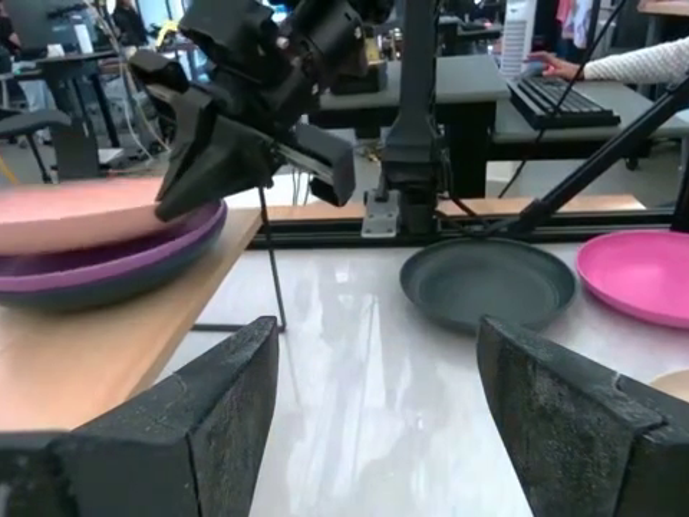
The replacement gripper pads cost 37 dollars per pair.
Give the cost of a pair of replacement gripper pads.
37 dollars
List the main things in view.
plates, robot arm, gripper fingers, keyboard, desks
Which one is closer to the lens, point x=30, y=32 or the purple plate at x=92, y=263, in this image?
the purple plate at x=92, y=263
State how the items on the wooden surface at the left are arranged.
stacked on top of each other
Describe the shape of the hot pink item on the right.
It is round and shallow.
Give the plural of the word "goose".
geese
